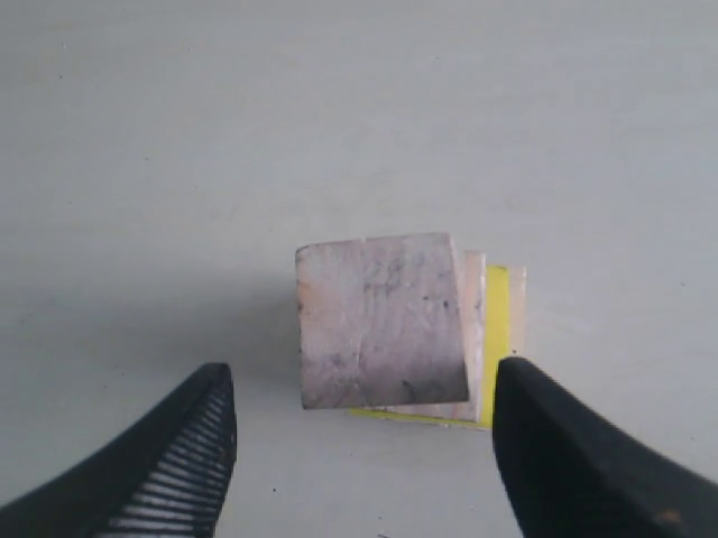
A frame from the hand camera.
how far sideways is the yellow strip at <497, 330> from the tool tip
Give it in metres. right 0.053 m
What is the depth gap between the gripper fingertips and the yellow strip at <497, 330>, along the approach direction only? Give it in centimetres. 8.6 cm
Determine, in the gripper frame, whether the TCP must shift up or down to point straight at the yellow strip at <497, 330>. down
